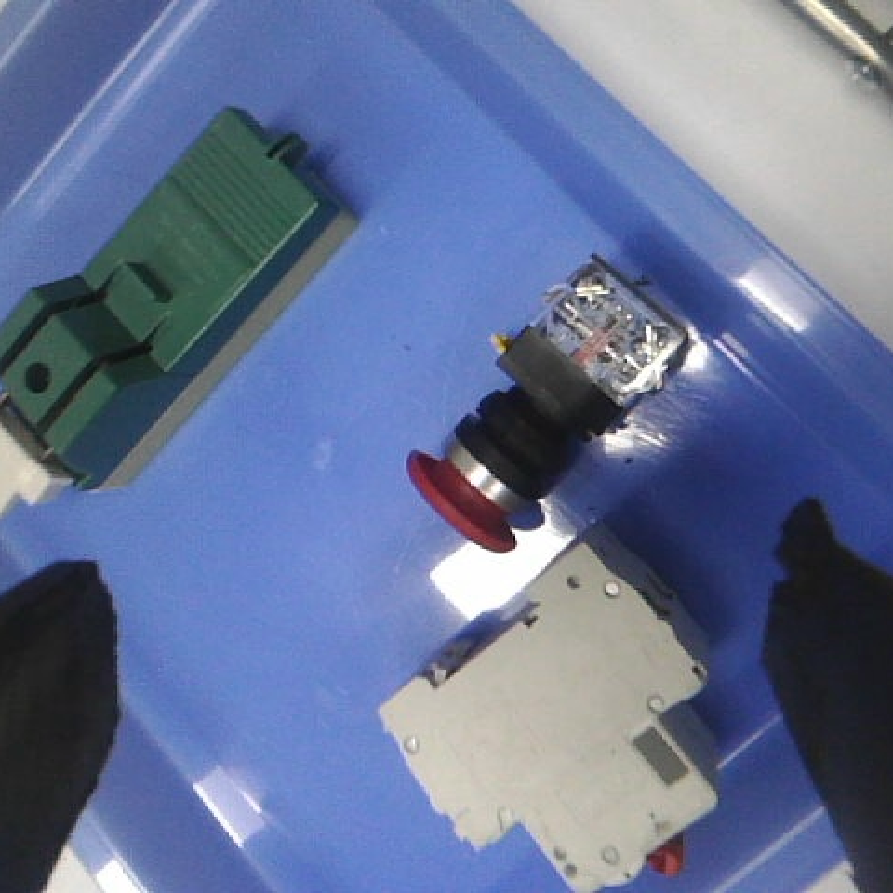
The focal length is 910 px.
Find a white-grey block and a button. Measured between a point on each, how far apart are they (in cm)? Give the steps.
White-grey block: at (562, 730), depth ≈ 22.8 cm
Button: at (538, 413), depth ≈ 23.7 cm
Offset across the image ≈ 7.9 cm
Depth offset = 23.7 - 22.8 = 0.9 cm
Total distance = √(offset across the image² + depth offset²) = √(7.9² + 0.9²) = 8.0 cm
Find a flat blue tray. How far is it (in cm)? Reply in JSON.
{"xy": [313, 559], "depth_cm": 28.8}
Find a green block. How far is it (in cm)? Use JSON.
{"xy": [162, 298], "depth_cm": 26.4}
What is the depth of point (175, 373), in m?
0.272
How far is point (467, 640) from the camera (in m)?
0.256
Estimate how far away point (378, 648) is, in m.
0.282
